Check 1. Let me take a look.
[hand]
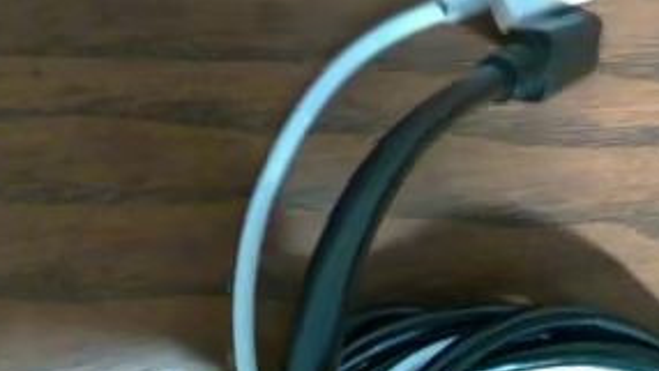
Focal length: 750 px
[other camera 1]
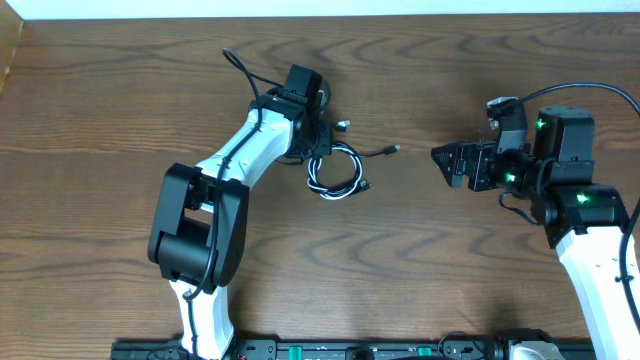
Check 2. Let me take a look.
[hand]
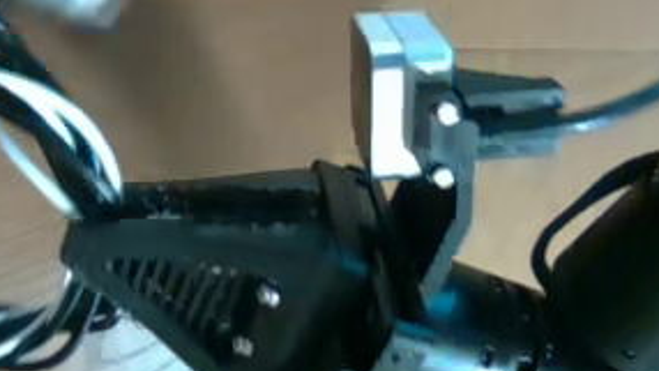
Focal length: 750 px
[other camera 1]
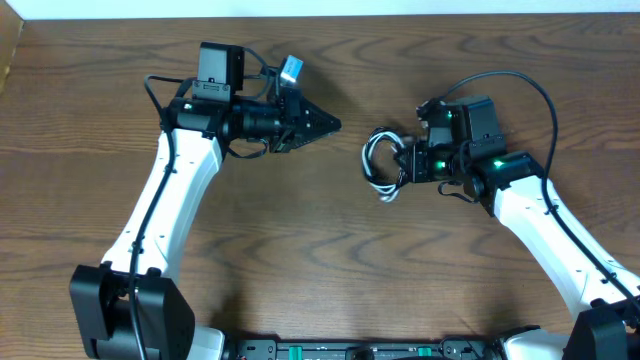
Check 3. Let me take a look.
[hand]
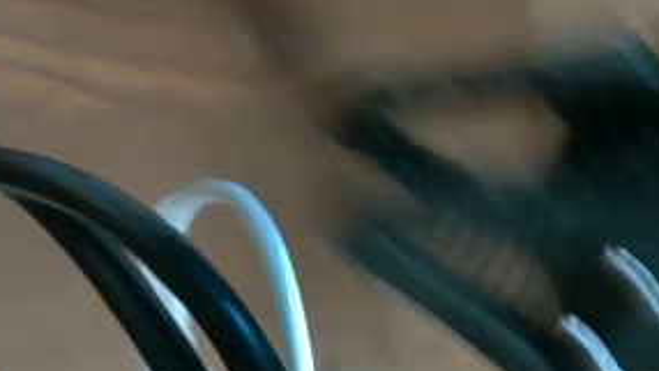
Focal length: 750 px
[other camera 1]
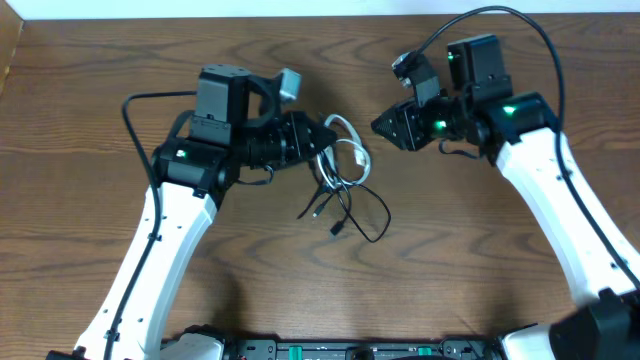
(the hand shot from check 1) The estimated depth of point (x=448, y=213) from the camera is 12.4 cm.
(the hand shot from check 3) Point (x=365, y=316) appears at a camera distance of 59.1 cm.
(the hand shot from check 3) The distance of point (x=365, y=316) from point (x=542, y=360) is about 43.1 cm.
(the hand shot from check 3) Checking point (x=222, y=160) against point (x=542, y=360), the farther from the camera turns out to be point (x=222, y=160).
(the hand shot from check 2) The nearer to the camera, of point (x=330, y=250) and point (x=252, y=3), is point (x=330, y=250).
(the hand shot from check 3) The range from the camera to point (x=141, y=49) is 42.7 cm.
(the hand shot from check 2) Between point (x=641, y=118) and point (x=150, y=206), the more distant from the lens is point (x=641, y=118).
